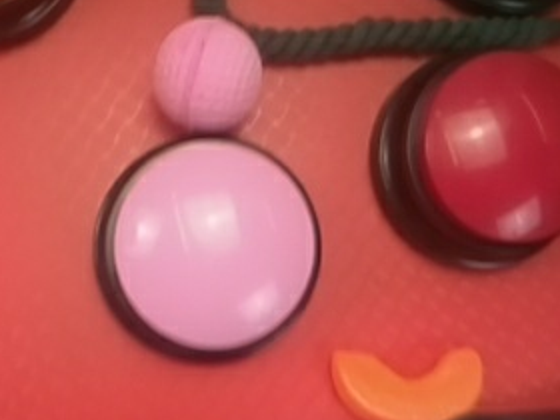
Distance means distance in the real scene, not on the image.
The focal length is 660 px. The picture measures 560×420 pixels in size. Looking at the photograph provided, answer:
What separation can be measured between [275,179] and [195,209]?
31 millimetres

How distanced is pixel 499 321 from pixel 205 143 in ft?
0.469

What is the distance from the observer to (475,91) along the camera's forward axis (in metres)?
0.259

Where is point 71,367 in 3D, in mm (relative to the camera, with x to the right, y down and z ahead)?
(-81, 61, 247)

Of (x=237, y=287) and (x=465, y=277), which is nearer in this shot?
(x=237, y=287)

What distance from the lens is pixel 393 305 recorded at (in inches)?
10.83

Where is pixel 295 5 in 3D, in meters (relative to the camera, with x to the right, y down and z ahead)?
(0.006, -0.085, 0.286)

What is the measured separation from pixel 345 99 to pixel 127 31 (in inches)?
3.69

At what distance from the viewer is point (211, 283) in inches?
9.09

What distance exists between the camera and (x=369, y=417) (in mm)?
262

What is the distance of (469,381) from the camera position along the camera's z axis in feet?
0.886

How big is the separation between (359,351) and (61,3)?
0.184 metres

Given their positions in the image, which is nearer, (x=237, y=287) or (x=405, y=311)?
(x=237, y=287)

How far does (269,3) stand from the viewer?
0.284m

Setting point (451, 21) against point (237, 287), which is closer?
point (237, 287)

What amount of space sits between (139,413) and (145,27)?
15.7 cm

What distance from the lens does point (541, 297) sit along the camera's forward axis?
28.8cm

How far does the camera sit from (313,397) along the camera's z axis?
0.263 m

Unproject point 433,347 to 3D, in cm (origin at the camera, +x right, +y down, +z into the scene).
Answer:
(6.3, 5.6, 27.6)

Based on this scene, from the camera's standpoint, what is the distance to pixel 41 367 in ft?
0.803

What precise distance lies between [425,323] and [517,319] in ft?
0.131
